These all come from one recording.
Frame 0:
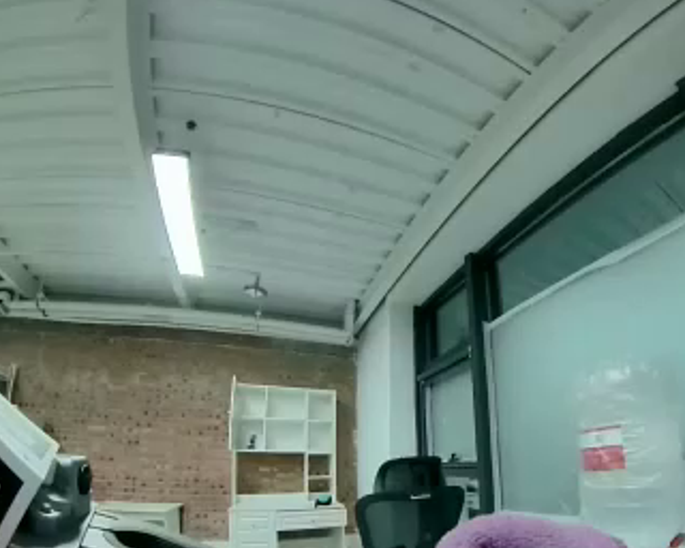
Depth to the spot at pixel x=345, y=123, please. The camera is 6.4 ft from the spot at pixel x=345, y=123.
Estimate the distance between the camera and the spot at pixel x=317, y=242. Maybe 9.4 ft.
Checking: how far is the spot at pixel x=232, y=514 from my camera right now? Approximately 7.2 ft.
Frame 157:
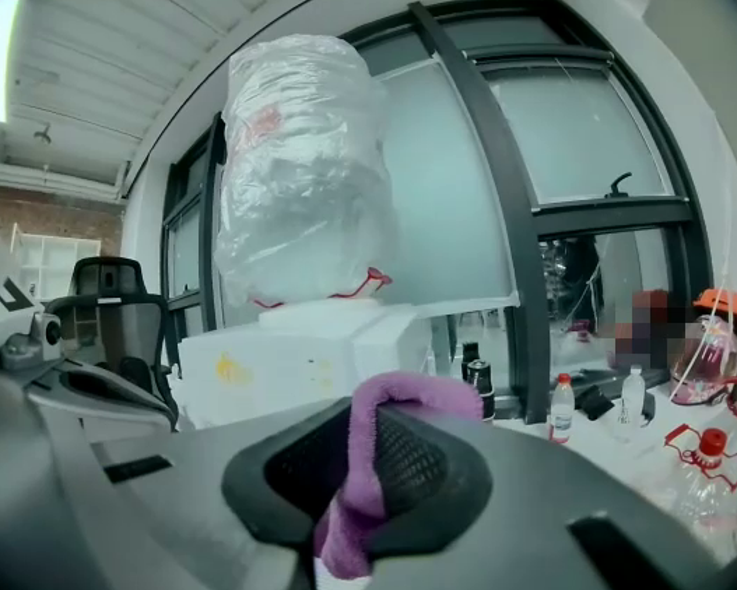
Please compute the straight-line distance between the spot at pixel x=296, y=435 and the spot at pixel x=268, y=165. Roughly 0.8 ft.
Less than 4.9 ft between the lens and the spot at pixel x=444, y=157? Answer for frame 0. no
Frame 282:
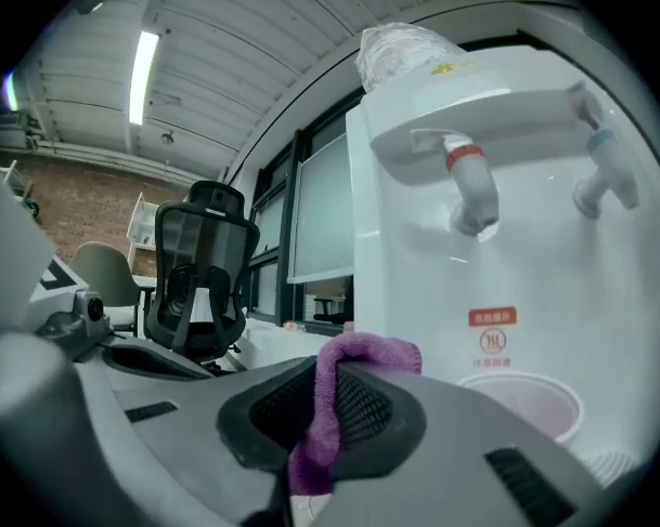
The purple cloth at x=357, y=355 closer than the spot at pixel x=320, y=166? yes
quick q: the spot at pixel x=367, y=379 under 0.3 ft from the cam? yes
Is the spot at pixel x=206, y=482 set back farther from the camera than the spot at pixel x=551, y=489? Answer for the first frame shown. yes
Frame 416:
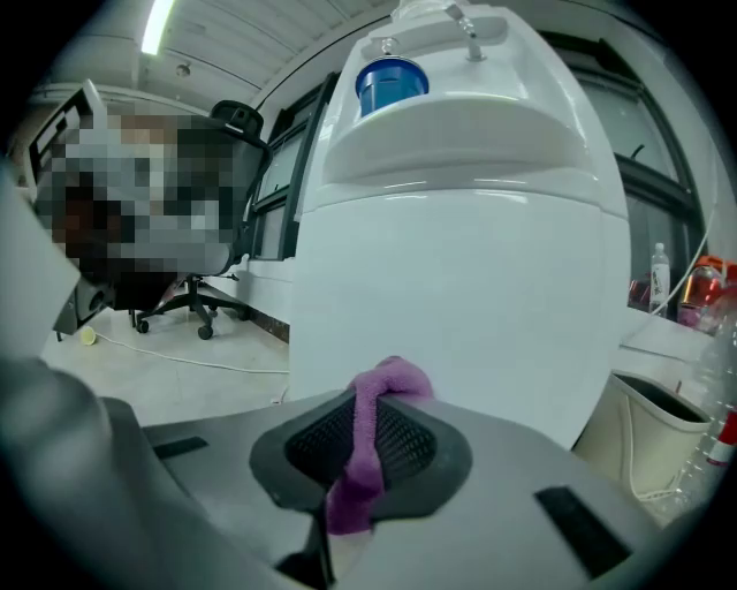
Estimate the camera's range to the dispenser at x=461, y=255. I'd estimate 0.3 ft.
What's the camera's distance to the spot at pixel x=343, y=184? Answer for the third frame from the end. Depth: 0.7 ft.
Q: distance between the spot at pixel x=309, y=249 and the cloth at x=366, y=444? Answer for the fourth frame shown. My estimate is 0.6 ft.
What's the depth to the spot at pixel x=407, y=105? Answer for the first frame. About 6.0 ft from the camera.
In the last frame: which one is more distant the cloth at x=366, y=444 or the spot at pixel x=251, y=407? It would be the spot at pixel x=251, y=407.
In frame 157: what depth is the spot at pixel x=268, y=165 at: Roughly 0.7 ft.
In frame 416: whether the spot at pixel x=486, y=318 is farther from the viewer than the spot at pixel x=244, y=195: no
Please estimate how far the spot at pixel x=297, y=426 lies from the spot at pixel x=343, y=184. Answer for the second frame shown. I'd say 0.7 ft.
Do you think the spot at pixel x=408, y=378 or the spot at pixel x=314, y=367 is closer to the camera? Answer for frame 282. The spot at pixel x=408, y=378, by the look of it.
